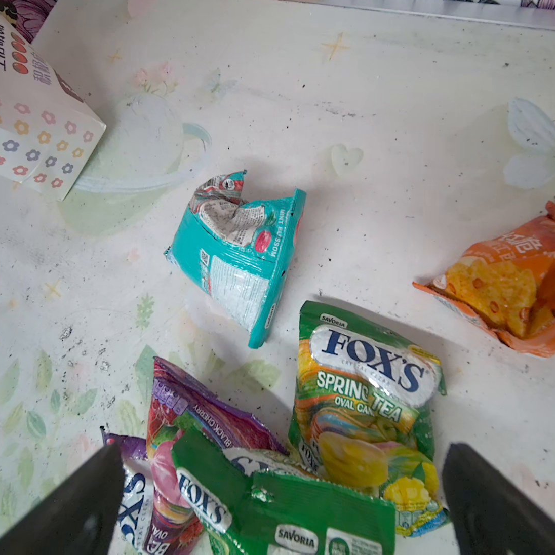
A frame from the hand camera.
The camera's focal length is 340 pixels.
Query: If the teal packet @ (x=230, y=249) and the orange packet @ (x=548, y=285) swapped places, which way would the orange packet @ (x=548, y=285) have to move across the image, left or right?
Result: left
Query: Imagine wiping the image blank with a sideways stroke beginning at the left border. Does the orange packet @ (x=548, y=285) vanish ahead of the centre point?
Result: no
